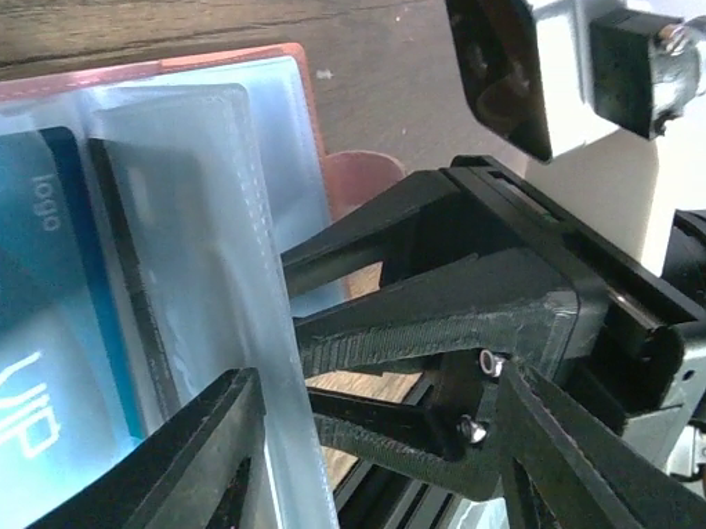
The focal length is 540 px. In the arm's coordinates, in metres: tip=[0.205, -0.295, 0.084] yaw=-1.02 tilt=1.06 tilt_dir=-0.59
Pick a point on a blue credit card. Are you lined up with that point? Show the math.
Blue credit card: at (32, 394)
Where the gripper would land, going straight down: (156, 342)
Offset right in the picture ≈ -0.027 m
Offset up in the picture ≈ -0.003 m
Picture right, in the arm's axes = (cos(yaw), sin(yaw)) = (cos(-1.02), sin(-1.02)) = (0.523, -0.852)
Picture up, in the arm's axes = (-sin(yaw), cos(yaw)) = (0.852, 0.523)
Move = offset right × picture right + offset up × picture up = -0.027 × (0.523, -0.852) + (-0.003) × (0.852, 0.523) = (-0.017, 0.021) m
New position = tip + move = (0.205, -0.295) + (-0.017, 0.021) = (0.188, -0.274) m
Distance to move = √((-0.017)² + 0.021²) = 0.027 m
Lined up (within 0.02 m)? 0.027 ≥ 0.02, so no
